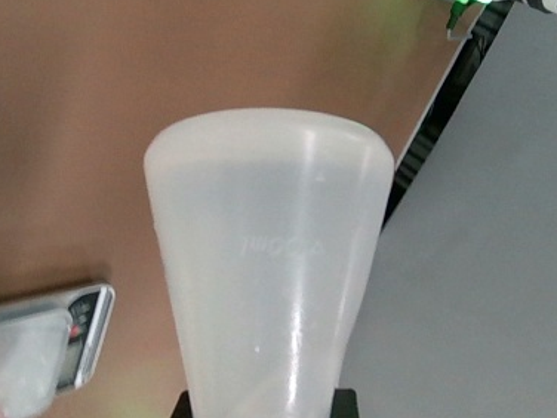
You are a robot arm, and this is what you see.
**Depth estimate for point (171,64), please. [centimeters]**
48.5

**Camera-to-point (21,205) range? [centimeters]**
47.5

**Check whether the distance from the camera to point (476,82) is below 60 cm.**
no

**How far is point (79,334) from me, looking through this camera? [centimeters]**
58.0

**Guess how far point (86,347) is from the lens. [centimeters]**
60.4

